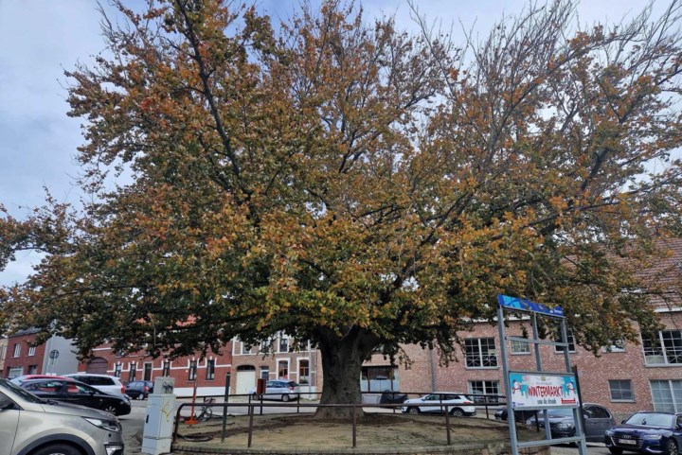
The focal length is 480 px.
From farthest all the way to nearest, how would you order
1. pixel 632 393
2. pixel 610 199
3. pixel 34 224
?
pixel 632 393 > pixel 34 224 > pixel 610 199

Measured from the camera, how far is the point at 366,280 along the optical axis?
9.80m

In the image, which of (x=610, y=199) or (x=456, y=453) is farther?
(x=610, y=199)

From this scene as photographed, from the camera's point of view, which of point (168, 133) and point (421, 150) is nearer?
point (168, 133)

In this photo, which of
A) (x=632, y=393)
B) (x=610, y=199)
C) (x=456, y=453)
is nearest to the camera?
(x=456, y=453)

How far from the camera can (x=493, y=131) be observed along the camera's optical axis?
37.2 feet

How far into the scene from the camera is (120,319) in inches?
480

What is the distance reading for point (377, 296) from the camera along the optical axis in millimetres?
10773

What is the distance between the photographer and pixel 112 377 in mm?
22516

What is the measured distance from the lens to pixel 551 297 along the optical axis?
11898 mm

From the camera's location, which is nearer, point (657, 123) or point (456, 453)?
point (456, 453)

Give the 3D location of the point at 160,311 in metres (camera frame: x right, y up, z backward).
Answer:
(-4.74, -2.22, -12.62)

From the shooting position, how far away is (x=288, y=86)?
15.3m

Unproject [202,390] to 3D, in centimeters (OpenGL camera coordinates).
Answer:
(-1310, -1538, -4531)

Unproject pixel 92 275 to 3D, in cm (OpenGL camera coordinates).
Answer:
(-586, -114, -1130)

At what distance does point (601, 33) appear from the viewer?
10969 mm

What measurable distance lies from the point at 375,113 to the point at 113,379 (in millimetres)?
17300

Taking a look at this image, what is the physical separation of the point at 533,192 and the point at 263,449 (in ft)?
26.9

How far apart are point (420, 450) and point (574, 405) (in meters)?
3.34

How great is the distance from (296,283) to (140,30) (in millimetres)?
8026

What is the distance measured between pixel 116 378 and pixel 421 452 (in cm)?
1908

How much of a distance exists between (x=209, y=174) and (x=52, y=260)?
4755 millimetres

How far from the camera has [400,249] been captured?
1034 centimetres
